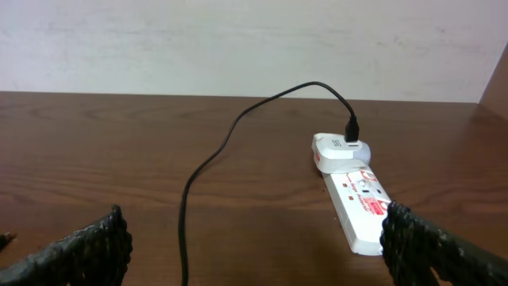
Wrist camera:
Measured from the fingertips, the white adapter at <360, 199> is 24.6cm away.
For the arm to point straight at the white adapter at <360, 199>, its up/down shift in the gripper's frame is 11.5cm down.
